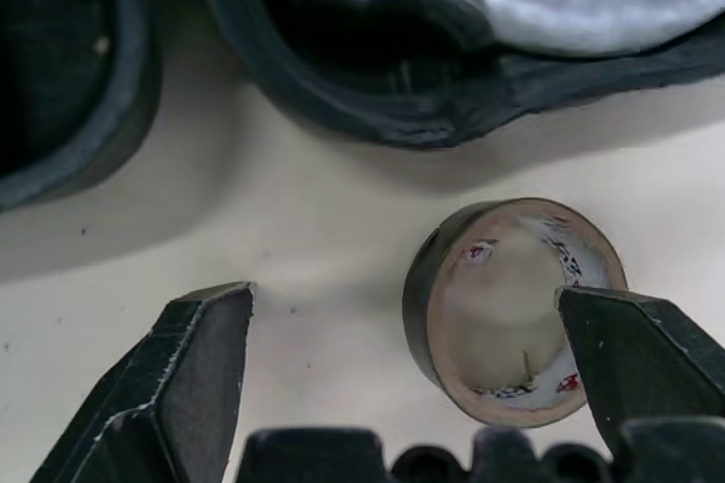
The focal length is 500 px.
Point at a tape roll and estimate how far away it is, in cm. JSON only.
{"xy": [514, 309], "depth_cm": 12.2}
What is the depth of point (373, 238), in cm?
11.1
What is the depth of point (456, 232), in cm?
10.7
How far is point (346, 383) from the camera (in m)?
0.113
